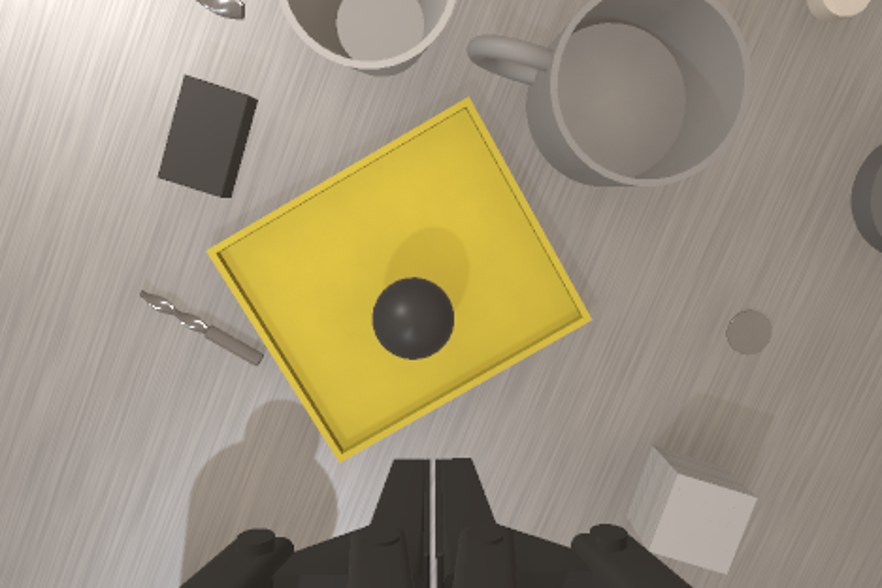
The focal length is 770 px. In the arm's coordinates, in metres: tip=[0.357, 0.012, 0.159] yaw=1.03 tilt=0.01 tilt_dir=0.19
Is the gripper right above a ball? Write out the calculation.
Ball: pixel (413, 319)
Going straight down, the gripper lands at: (426, 296)
Error right in the image ≈ -0.006 m
Error up in the image ≈ -0.011 m
Image right, in the arm's axes = (cos(yaw), sin(yaw)) = (cos(1.03), sin(1.03)) = (0.515, 0.857)
Image up, in the arm's axes = (-sin(yaw), cos(yaw)) = (-0.857, 0.515)
Move = error right × image right + error up × image up = -0.006 × (0.515, 0.857) + (-0.011) × (-0.857, 0.515) = (0.006, -0.011) m
Target = tip + move = (0.357, 0.012) + (0.006, -0.011) = (0.363, 0.001) m
Distance to move = √(0.006² + (-0.011)²) = 0.013 m
Lined up (within 0.02 m)? 0.013 < 0.02, so yes
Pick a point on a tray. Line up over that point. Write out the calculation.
Tray: pixel (381, 236)
Going straight down, the gripper lands at: (426, 296)
Error right in the image ≈ -0.024 m
Error up in the image ≈ 0.028 m
Image right, in the arm's axes = (cos(yaw), sin(yaw)) = (cos(1.03), sin(1.03)) = (0.515, 0.857)
Image up, in the arm's axes = (-sin(yaw), cos(yaw)) = (-0.857, 0.515)
Move = error right × image right + error up × image up = -0.024 × (0.515, 0.857) + 0.028 × (-0.857, 0.515) = (-0.036, -0.006) m
Target = tip + move = (0.357, 0.012) + (-0.036, -0.006) = (0.321, 0.006) m
Distance to move = √((-0.036)² + (-0.006)²) = 0.036 m
Already lined up (within 0.02 m)? 0.036 ≥ 0.02, so no
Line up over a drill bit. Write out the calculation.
Drill bit: pixel (204, 328)
Going straight down, the gripper lands at: (426, 296)
Error right in the image ≈ -0.119 m
Error up in the image ≈ -0.021 m
Image right, in the arm's axes = (cos(yaw), sin(yaw)) = (cos(1.03), sin(1.03)) = (0.515, 0.857)
Image up, in the arm's axes = (-sin(yaw), cos(yaw)) = (-0.857, 0.515)
Move = error right × image right + error up × image up = -0.119 × (0.515, 0.857) + (-0.021) × (-0.857, 0.515) = (-0.043, -0.113) m
Target = tip + move = (0.357, 0.012) + (-0.043, -0.113) = (0.314, -0.101) m
Distance to move = √((-0.043)² + (-0.113)²) = 0.121 m
Already lined up (within 0.02 m)? 0.121 ≥ 0.02, so no
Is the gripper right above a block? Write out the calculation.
Block: pixel (208, 136)
Going straight down, the gripper lands at: (426, 296)
Error right in the image ≈ -0.108 m
Error up in the image ≈ 0.079 m
Image right, in the arm's axes = (cos(yaw), sin(yaw)) = (cos(1.03), sin(1.03)) = (0.515, 0.857)
Image up, in the arm's axes = (-sin(yaw), cos(yaw)) = (-0.857, 0.515)
Move = error right × image right + error up × image up = -0.108 × (0.515, 0.857) + 0.079 × (-0.857, 0.515) = (-0.123, -0.052) m
Target = tip + move = (0.357, 0.012) + (-0.123, -0.052) = (0.234, -0.040) m
Distance to move = √((-0.123)² + (-0.052)²) = 0.134 m
Lined up (within 0.02 m)? 0.134 ≥ 0.02, so no
